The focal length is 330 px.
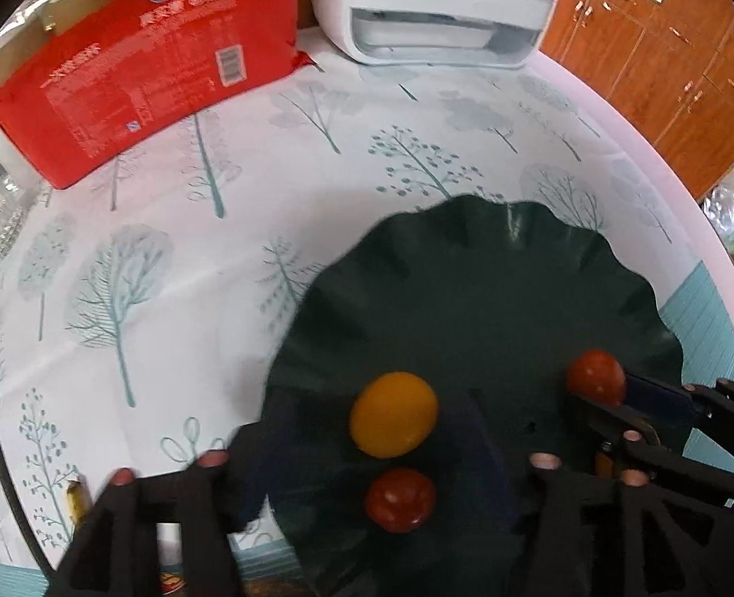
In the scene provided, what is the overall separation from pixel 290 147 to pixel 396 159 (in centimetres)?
7.7

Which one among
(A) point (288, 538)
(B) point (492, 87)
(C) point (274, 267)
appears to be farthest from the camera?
(B) point (492, 87)

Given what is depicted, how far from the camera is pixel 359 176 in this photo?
0.673 feet

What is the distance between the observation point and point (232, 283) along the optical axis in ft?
0.56

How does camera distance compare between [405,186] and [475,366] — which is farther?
[405,186]

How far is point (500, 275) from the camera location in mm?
164

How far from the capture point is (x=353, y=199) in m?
0.20

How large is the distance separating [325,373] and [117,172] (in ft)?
0.85

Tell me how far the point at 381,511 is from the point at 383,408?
0.137ft

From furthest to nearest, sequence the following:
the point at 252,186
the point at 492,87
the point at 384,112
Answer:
the point at 492,87
the point at 384,112
the point at 252,186

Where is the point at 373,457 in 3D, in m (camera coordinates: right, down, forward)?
(0.002, 0.067, 0.128)

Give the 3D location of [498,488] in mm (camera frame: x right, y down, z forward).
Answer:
(35, 50, 71)

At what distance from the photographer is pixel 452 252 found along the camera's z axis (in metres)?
0.16

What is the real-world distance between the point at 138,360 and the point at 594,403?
22.9 cm

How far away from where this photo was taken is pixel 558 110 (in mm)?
275

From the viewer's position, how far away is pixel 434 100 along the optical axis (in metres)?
0.25

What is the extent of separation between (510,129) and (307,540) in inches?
12.59

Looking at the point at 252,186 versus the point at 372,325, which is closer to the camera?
the point at 372,325

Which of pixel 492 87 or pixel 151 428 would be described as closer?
pixel 151 428

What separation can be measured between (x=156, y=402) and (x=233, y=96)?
26.8 centimetres

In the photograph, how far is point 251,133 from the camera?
223 mm

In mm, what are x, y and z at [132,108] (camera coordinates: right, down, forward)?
(-198, -163, 189)

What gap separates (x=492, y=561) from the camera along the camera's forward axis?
10.8cm
